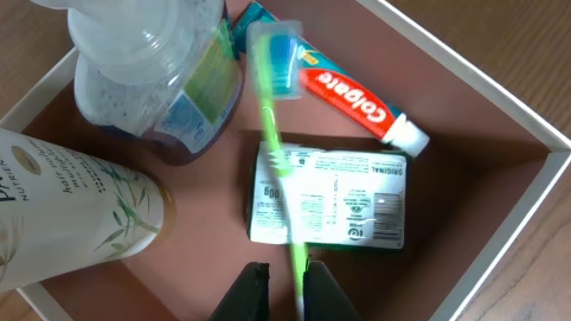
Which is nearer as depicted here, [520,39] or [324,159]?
[324,159]

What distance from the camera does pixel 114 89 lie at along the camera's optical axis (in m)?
0.15

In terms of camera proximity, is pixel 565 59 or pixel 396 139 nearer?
pixel 396 139

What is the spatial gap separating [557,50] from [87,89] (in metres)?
0.29

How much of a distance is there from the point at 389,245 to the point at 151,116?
14.0cm

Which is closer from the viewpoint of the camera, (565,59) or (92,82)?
(92,82)

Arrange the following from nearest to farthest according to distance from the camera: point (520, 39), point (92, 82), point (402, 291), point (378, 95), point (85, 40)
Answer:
point (85, 40) < point (92, 82) < point (402, 291) < point (378, 95) < point (520, 39)

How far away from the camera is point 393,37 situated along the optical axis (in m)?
0.17

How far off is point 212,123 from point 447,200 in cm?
14.8

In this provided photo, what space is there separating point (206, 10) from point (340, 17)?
0.07m

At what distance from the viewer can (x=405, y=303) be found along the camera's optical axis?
0.19m

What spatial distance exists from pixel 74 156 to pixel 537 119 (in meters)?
0.19

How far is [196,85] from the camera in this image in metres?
0.16

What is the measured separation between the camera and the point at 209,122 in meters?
0.21

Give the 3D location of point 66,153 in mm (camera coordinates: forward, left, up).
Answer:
(150, 87, 3)

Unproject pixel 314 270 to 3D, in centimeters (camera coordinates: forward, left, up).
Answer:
(9.0, -0.7, -2.5)

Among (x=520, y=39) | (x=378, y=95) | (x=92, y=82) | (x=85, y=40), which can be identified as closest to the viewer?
(x=85, y=40)

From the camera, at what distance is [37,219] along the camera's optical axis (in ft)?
0.36

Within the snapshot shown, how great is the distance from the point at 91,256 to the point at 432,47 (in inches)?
6.40

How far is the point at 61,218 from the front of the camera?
0.12 meters

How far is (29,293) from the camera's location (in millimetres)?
150

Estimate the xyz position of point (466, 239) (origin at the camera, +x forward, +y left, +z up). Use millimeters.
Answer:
(178, -82, -36)

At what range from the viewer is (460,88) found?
171mm
